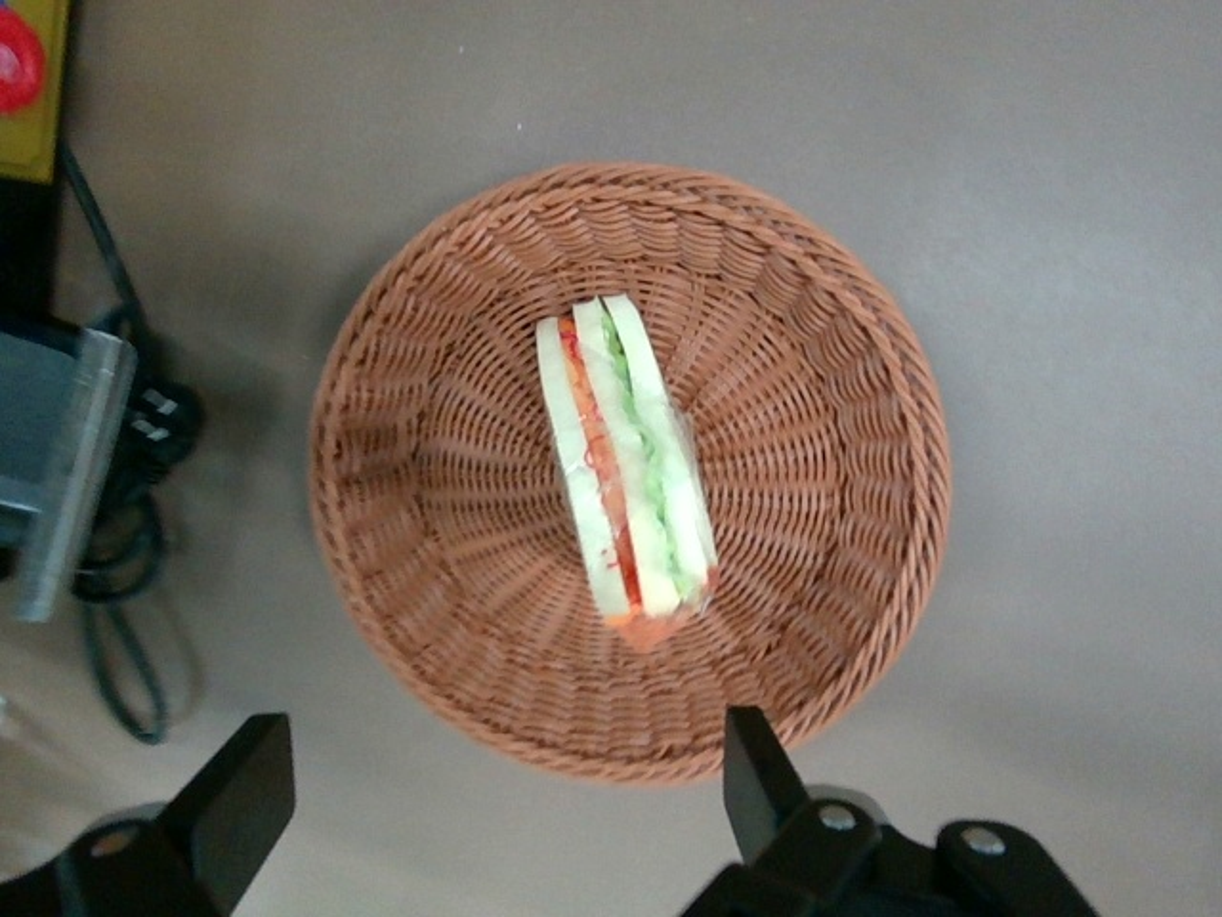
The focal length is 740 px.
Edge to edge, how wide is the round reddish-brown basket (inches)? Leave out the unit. 11.4
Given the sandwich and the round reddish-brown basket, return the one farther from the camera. round reddish-brown basket
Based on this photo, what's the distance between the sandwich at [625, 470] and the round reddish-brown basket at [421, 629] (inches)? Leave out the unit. 6.5
